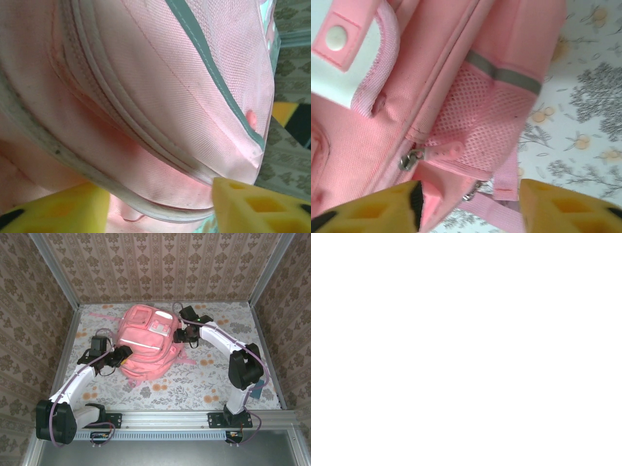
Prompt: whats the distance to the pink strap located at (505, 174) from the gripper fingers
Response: 4.6 in

